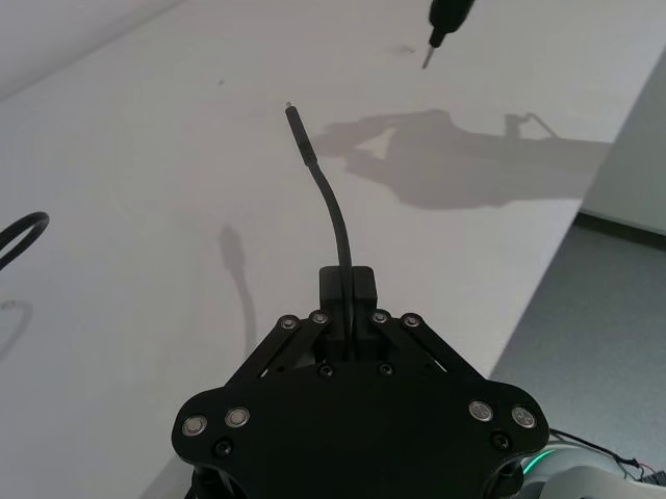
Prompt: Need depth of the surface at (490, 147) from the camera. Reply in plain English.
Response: Approximately 308 mm.

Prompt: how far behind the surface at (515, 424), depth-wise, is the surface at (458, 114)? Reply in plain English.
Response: Looks like 235 mm.

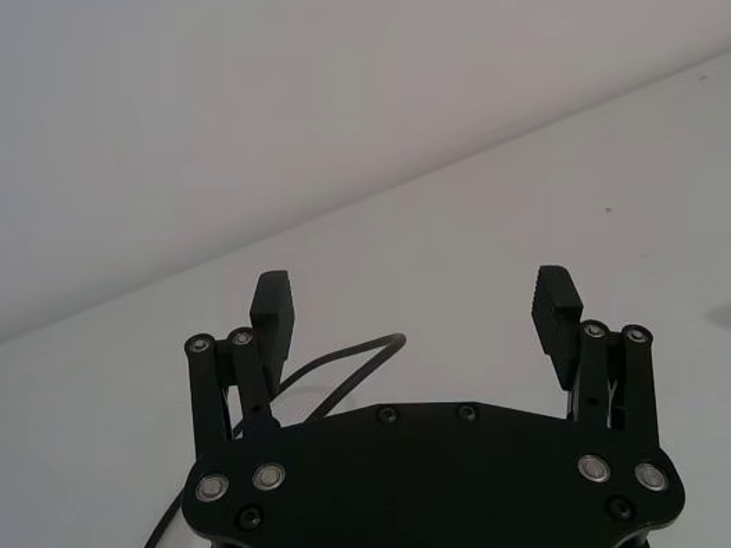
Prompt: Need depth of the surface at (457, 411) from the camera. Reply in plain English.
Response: Approximately 111 mm.

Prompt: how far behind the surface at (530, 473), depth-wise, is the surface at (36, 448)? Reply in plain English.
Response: Looks like 277 mm.

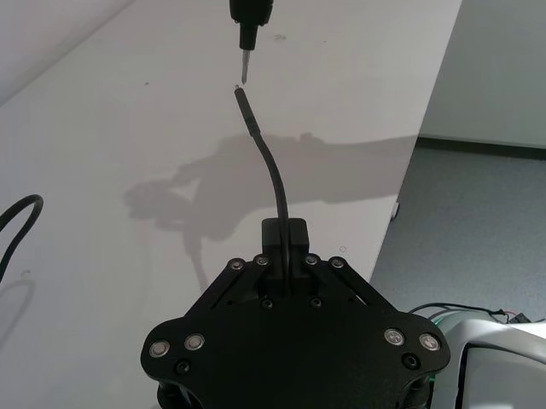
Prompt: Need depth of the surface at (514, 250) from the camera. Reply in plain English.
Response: Approximately 1072 mm.

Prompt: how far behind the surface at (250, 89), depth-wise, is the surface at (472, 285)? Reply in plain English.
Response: Looks like 648 mm.

